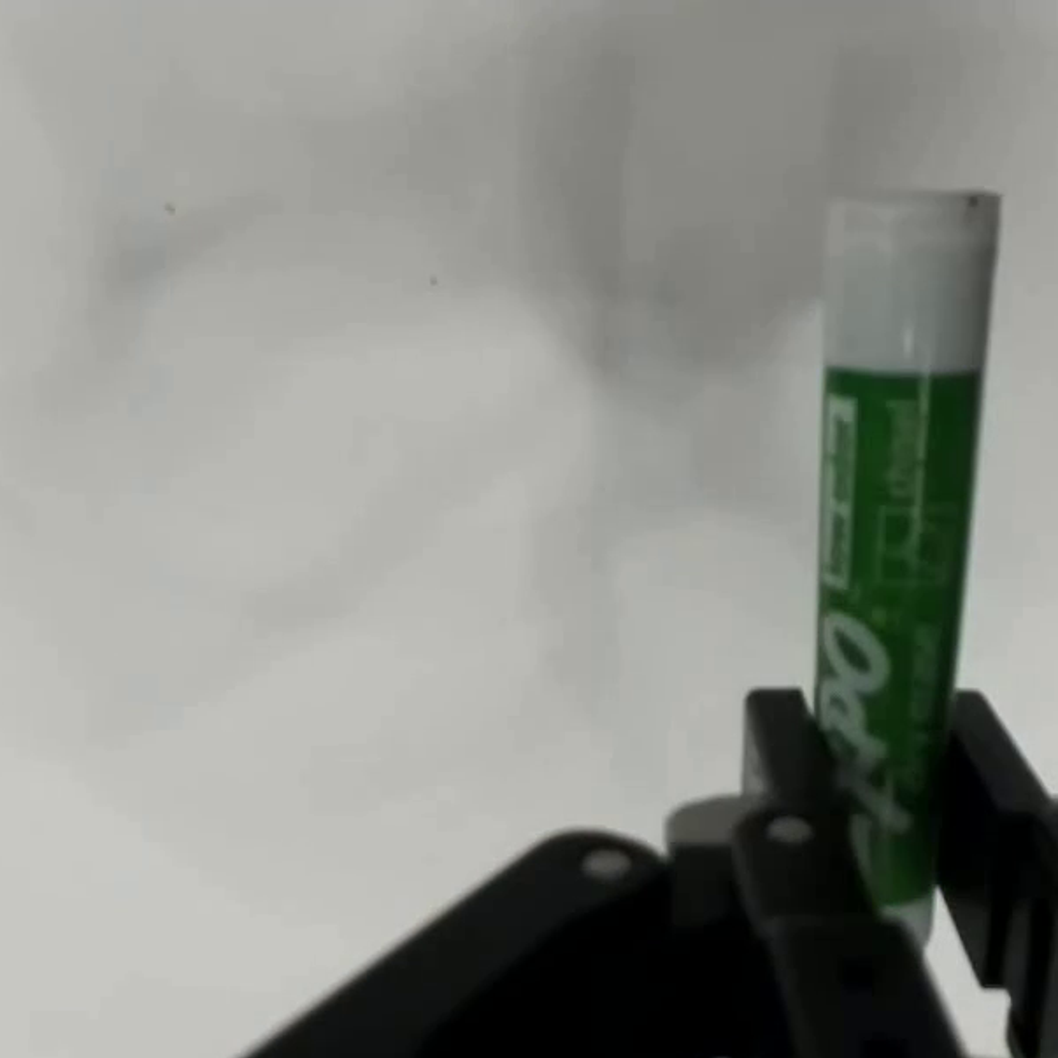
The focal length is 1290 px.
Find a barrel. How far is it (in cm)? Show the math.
Position in the image: (902, 527)
Opposite edges: (817, 559), (966, 571)
Span in the image = sqrt((966 - 817)**2 + (571 - 559)**2) = 149 px
Physical span ~ 1.8 cm
Depth = focal length * physical span / span in the image = 1290 * 1.8 / 149 = 15.6 cm
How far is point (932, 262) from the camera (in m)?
0.139
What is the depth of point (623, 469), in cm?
27.6
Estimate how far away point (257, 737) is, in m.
0.307
